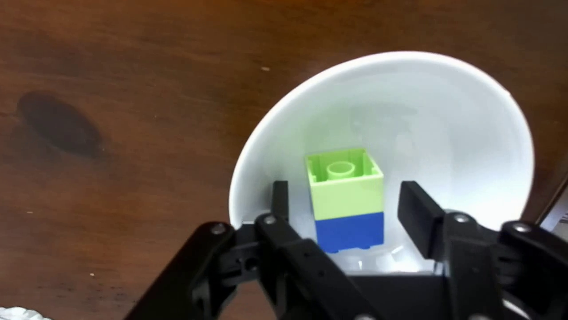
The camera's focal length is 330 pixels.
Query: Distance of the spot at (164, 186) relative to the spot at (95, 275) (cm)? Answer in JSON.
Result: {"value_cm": 8.0}
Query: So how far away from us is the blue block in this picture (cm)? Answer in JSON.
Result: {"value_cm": 14.7}
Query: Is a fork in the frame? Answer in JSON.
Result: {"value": false}
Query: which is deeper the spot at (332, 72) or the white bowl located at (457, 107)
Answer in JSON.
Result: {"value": "white bowl located at (457, 107)"}
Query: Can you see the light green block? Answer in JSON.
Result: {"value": true}
